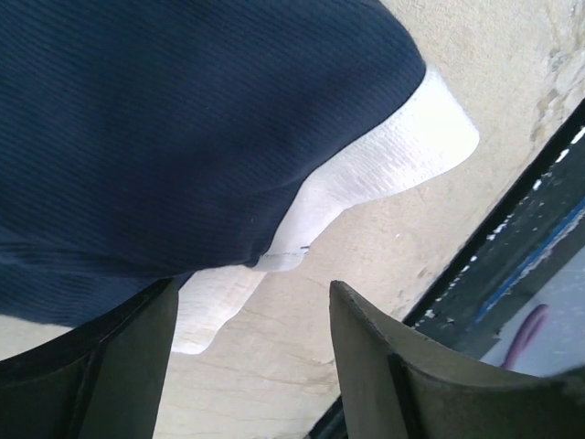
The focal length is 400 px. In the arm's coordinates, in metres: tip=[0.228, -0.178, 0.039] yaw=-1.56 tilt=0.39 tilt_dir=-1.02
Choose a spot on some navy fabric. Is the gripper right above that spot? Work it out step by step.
Navy fabric: pixel (109, 132)
Where the gripper would land: (243, 264)
Error right in the picture ≈ -0.037 m
Error up in the picture ≈ 0.059 m
Picture right, in the arm's axes = (cos(yaw), sin(yaw)) = (cos(-1.56), sin(-1.56)) = (0.011, -1.000)
Picture up, in the arm's axes = (-sin(yaw), cos(yaw)) = (1.000, 0.011)
Move = error right × picture right + error up × picture up = -0.037 × (0.011, -1.000) + 0.059 × (1.000, 0.011) = (0.059, 0.038) m
Goal = tip + move = (0.228, -0.178) + (0.059, 0.038) = (0.287, -0.140) m
Length of the move = √(0.059² + 0.038²) = 0.070 m
Lined up (within 0.02 m)? 0.070 ≥ 0.02, so no
